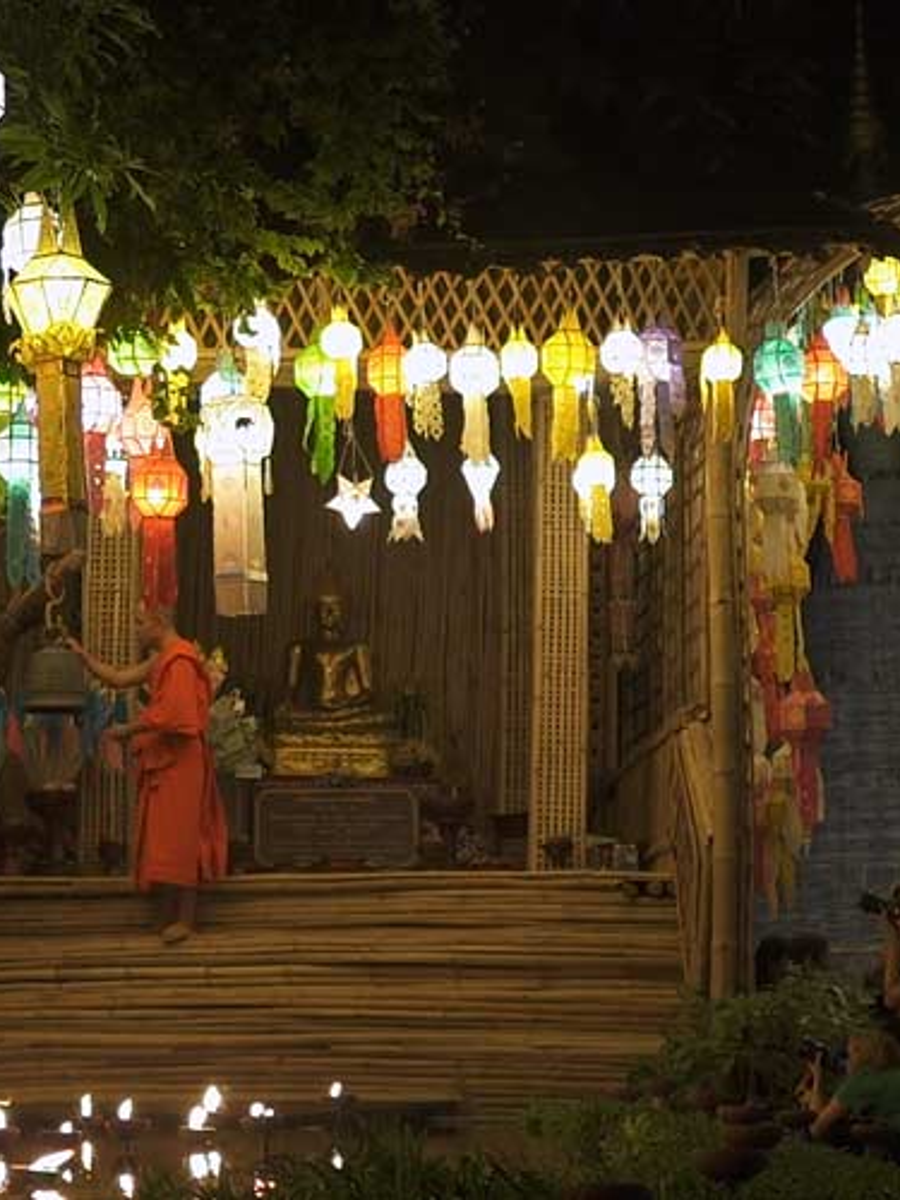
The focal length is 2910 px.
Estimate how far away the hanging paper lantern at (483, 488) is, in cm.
1263.3
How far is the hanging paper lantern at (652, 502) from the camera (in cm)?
1242.2
